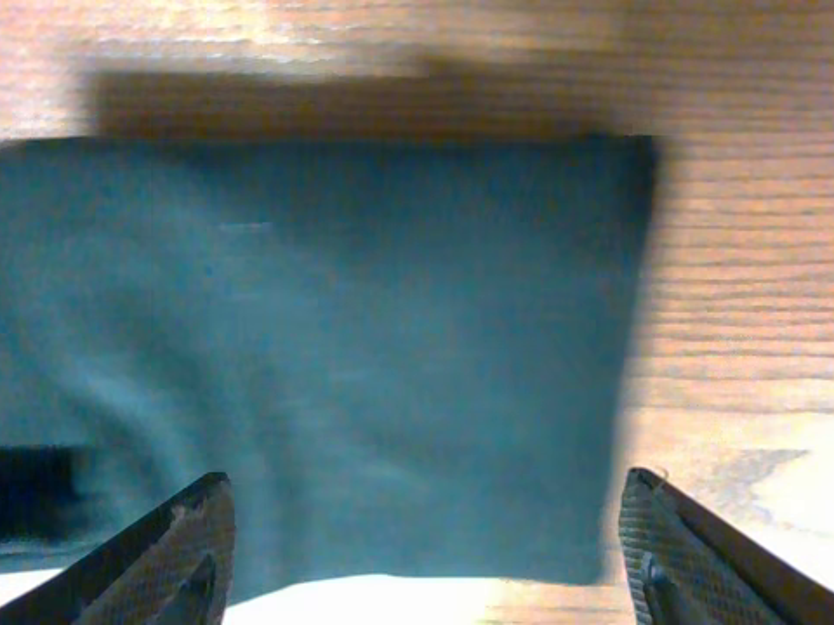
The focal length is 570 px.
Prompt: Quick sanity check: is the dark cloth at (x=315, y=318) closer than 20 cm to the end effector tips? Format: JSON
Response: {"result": true}

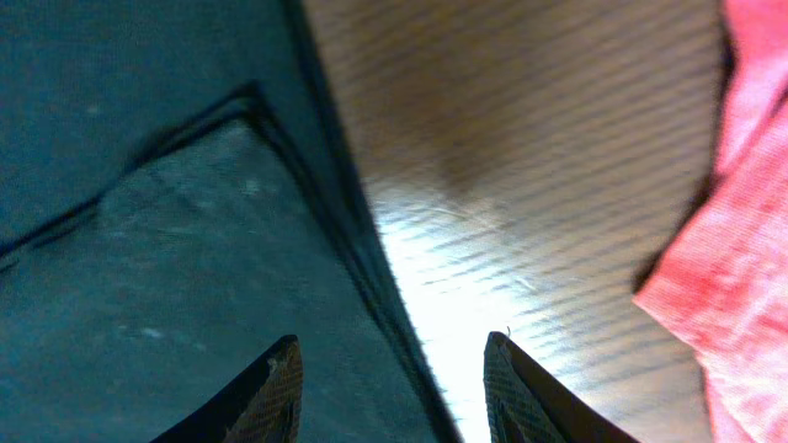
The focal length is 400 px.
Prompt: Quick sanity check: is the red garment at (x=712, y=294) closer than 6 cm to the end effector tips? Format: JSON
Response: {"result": false}

